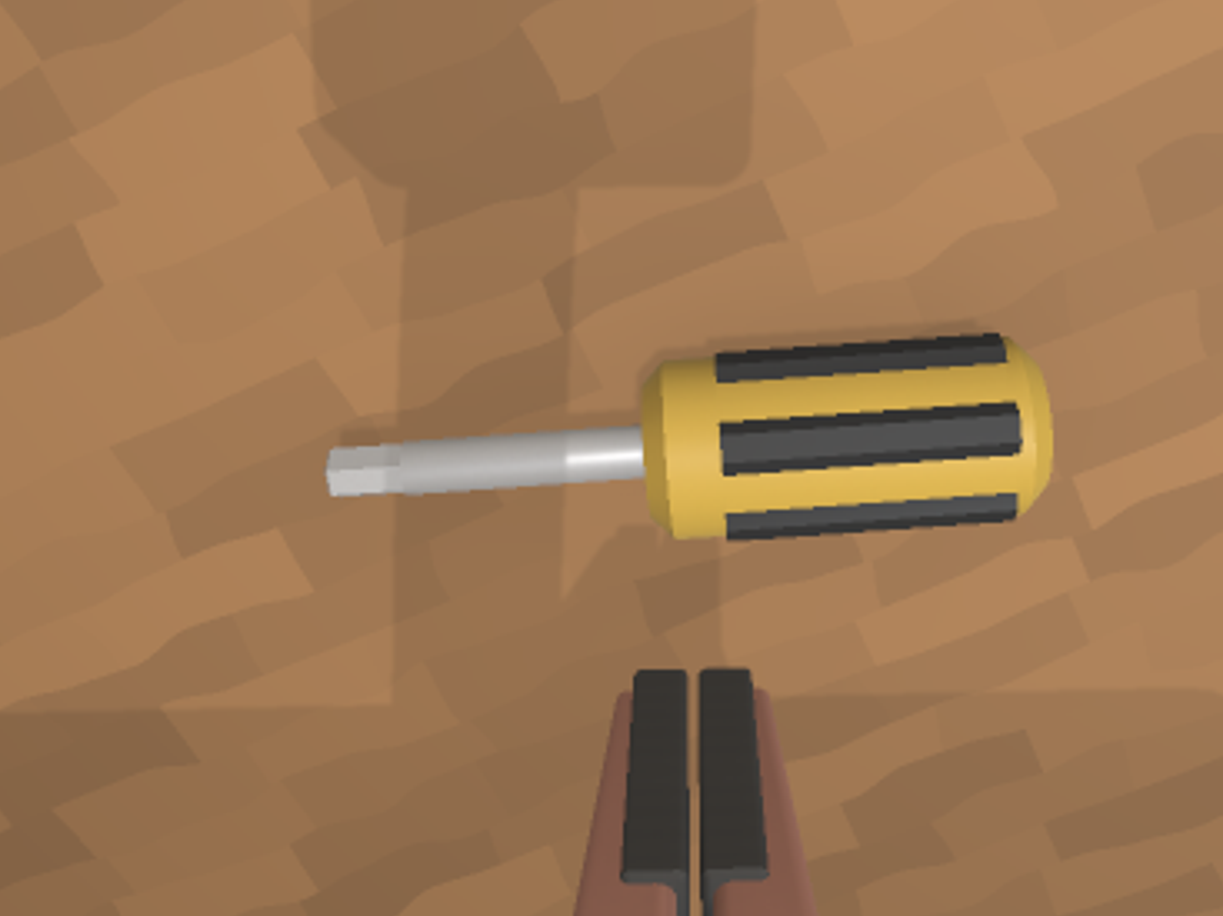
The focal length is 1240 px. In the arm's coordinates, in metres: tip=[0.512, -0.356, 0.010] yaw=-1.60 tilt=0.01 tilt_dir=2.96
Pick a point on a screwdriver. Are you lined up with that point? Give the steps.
Screwdriver: at (781, 441)
Spot straight below the gripper: (691, 485)
Gap right in the image ~ 0.011 m
Gap up in the image ~ 0.018 m
Image right, in the arm's axes = (cos(yaw), sin(yaw)) = (cos(-1.60), sin(-1.60)) = (-0.029, -1.000)
Image up, in the arm's axes = (-sin(yaw), cos(yaw)) = (1.000, -0.029)
Move = gap right * image right + gap up * image up = 0.011 * (-0.029, -1.000) + 0.018 * (1.000, -0.029) = (0.018, -0.012) m
New position = tip + move = (0.512, -0.356) + (0.018, -0.012) = (0.530, -0.368) m
Distance to move = sqrt(0.018**2 + (-0.012)**2) = 0.022 m
Lined up (within 0.02 m)? 0.022 >= 0.02, so no
